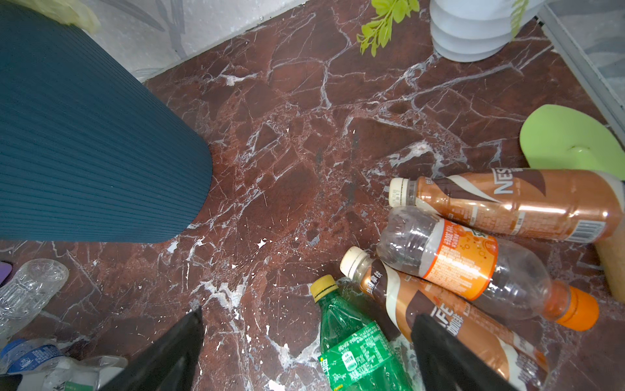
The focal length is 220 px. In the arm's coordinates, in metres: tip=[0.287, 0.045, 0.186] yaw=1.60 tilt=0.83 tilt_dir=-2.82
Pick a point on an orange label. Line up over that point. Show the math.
Orange label: at (461, 270)
Where the gripper would land: (353, 293)
Offset right in the image ≈ 0.098 m
Offset up in the image ≈ 0.022 m
Image right, in the arm's axes = (cos(yaw), sin(yaw)) = (cos(1.60), sin(1.60)) = (-0.029, 1.000)
Image up, in the arm's axes = (-sin(yaw), cos(yaw)) = (-1.000, -0.029)
Move = offset right × image right + offset up × image up = 0.098 × (-0.029, 1.000) + 0.022 × (-1.000, -0.029) = (-0.025, 0.097) m
Target = tip + move = (0.287, 0.045) + (-0.025, 0.097) = (0.262, 0.142) m
Length of the move = √((-0.025)² + 0.097²) = 0.100 m
Lined up before moving (within 0.02 m)? 0.100 ≥ 0.02, so no
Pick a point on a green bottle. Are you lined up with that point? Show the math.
Green bottle: at (361, 365)
Where the gripper would land: (353, 293)
Offset right in the image ≈ 0.008 m
Offset up in the image ≈ -0.055 m
Image right, in the arm's axes = (cos(yaw), sin(yaw)) = (cos(1.60), sin(1.60)) = (-0.029, 1.000)
Image up, in the arm's axes = (-sin(yaw), cos(yaw)) = (-1.000, -0.029)
Move = offset right × image right + offset up × image up = 0.008 × (-0.029, 1.000) + (-0.055) × (-1.000, -0.029) = (0.055, 0.010) m
Target = tip + move = (0.287, 0.045) + (0.055, 0.010) = (0.342, 0.055) m
Length of the move = √(0.055² + 0.010²) = 0.056 m
Lined up (within 0.02 m)? 0.056 ≥ 0.02, so no
